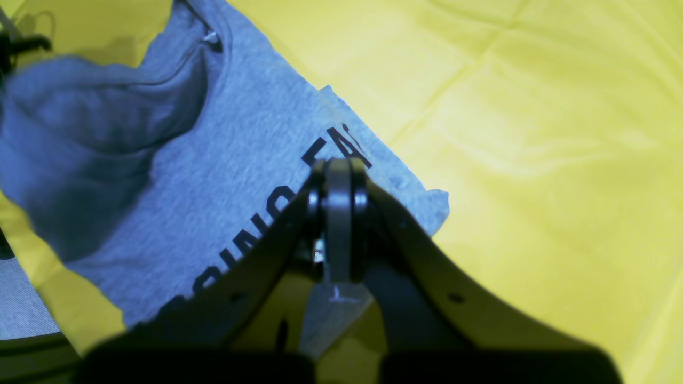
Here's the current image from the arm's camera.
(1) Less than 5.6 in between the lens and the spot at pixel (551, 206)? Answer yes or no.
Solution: No.
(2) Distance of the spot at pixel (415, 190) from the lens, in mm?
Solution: 215 mm.
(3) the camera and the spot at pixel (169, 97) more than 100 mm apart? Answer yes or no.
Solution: Yes.
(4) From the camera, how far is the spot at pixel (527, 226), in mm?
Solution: 223 mm.
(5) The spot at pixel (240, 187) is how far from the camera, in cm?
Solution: 19 cm.
